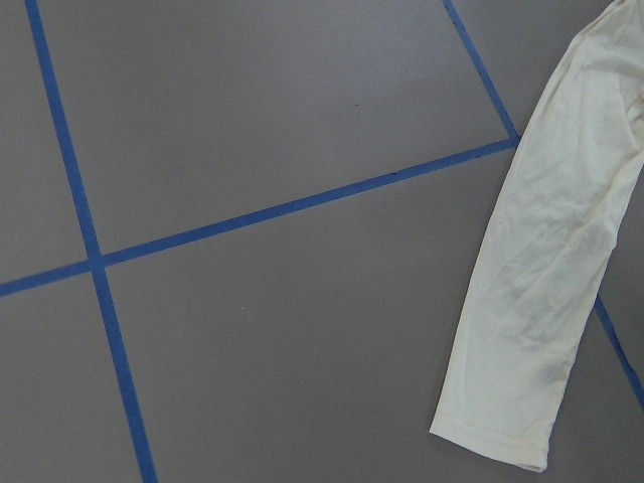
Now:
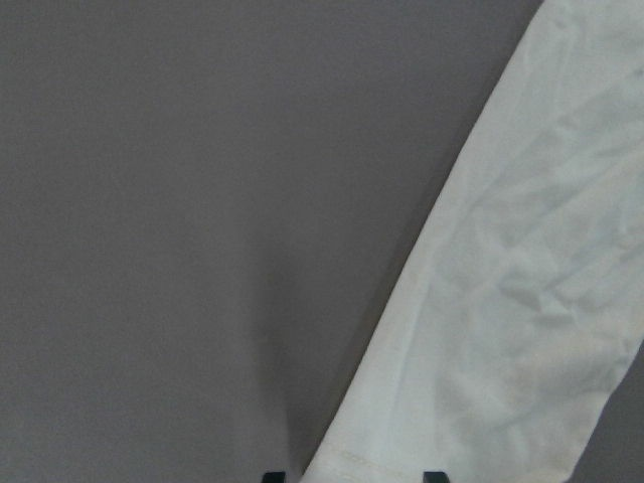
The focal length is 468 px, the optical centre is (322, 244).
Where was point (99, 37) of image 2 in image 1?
[328, 257]
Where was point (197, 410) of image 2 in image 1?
[382, 400]
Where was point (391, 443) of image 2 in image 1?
[466, 410]
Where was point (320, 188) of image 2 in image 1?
[416, 302]
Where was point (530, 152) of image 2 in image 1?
[500, 275]
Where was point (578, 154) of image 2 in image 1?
[522, 273]
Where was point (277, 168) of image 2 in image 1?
[398, 296]
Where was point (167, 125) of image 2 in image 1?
[355, 285]
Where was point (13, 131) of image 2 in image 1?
[303, 295]
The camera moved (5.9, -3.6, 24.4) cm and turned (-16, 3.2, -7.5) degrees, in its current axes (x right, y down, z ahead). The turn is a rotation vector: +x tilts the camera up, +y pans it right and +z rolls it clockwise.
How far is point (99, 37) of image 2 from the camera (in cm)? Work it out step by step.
Same point in image 1: (328, 257)
Lens distortion: small
With the camera's turn undone = (328, 257) rotated by (16, -3.2, 7.5) degrees = (309, 123)
Parallax in x = 309 − 99 = 210 px
Pixels from centre = 309 − 322 = -13 px
Depth = (focal length × move right − pixels from centre × move ahead) ÷ parallax = (468 × 5.9 − (-13) × 24.4) ÷ 210 = (2761.2 − (-317.2)) ÷ 210 = 3078.4 ÷ 210 = 14.7 cm
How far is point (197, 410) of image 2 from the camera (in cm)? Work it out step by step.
Same point in image 1: (382, 400)
Lens distortion: small
With the camera's turn undone = (382, 400) rotated by (16, -3.2, 7.5) degrees = (342, 268)
Parallax in x = 342 − 197 = 145 px
Pixels from centre = 342 − 322 = 20 px
Depth = (focal length × move right − pixels from centre × move ahead) ÷ parallax = (468 × 5.9 − 20 × 24.4) ÷ 145 = (2761.2 − 488) ÷ 145 = 2273.2 ÷ 145 = 15.7 cm
